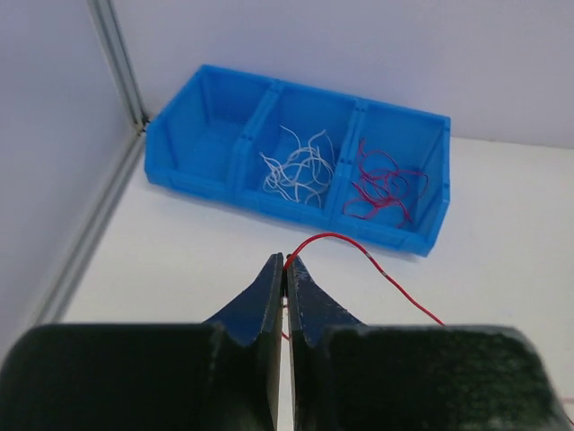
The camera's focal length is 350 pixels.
Question: Measure the blue plastic bin at (208, 138) for me, longest side. In cm, please.
Answer: Approximately 45.7cm.

Question: How far is the blue plastic bin at (208, 138) from where the picture was taken? In cm, please.
Answer: The camera is 70.0cm from the blue plastic bin at (208, 138).

